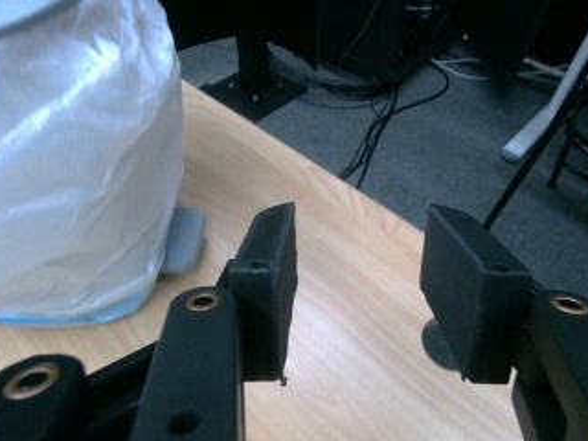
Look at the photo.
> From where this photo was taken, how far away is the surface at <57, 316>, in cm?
Maybe 30.2cm.
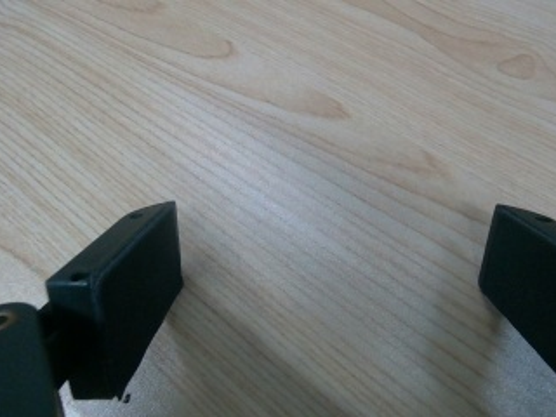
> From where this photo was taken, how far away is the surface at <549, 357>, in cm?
Maybe 6.9cm.
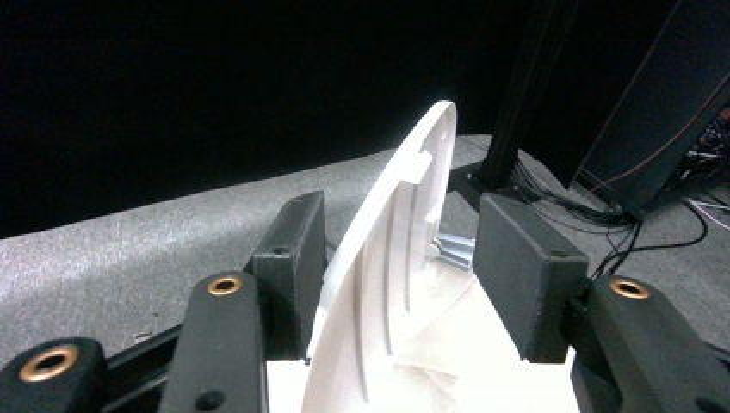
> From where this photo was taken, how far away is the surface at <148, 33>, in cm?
Maybe 83.6cm.
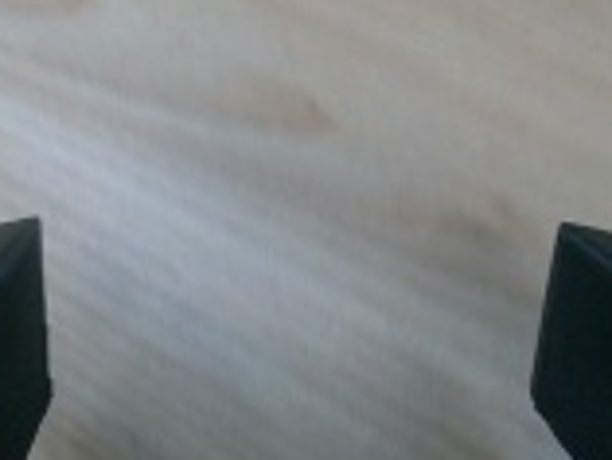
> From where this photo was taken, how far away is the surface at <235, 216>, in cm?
Maybe 13.1cm.
